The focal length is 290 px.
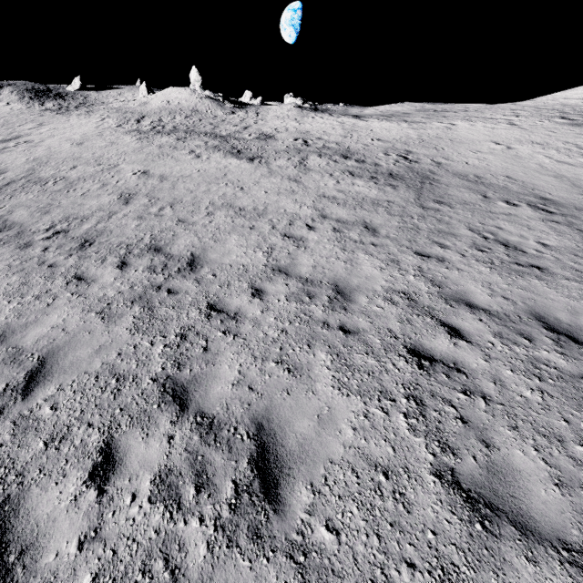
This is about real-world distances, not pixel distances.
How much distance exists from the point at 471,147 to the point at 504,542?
23.3 meters

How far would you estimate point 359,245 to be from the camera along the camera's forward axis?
8.74 metres

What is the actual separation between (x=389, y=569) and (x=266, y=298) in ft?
15.7

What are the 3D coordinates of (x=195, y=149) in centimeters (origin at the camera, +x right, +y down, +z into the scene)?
(-670, -987, 2031)

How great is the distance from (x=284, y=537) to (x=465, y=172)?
1758cm

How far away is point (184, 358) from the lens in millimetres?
5016

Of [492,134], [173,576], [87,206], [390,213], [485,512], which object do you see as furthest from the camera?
[492,134]

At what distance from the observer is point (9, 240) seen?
9672 mm

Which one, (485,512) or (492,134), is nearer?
(485,512)

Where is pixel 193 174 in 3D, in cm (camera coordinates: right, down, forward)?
(-526, -629, 1566)

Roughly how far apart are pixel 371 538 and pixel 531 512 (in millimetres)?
1724

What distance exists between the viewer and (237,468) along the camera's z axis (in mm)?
3461

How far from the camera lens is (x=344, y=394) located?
4.30 meters

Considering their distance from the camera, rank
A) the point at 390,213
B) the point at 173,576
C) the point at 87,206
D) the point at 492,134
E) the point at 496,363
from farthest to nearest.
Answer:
the point at 492,134
the point at 87,206
the point at 390,213
the point at 496,363
the point at 173,576

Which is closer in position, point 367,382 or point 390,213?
point 367,382

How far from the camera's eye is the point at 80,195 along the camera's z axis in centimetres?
1355

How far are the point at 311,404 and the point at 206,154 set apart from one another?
1930cm

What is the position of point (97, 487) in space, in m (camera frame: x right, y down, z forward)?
(-2.21, 2.24, 3.32)

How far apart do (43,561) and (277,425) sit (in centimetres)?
258

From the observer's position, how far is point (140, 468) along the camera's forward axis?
3.49 m

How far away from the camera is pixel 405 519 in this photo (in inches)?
118

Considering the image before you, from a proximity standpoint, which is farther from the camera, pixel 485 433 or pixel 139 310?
pixel 139 310

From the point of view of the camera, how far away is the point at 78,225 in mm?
10648
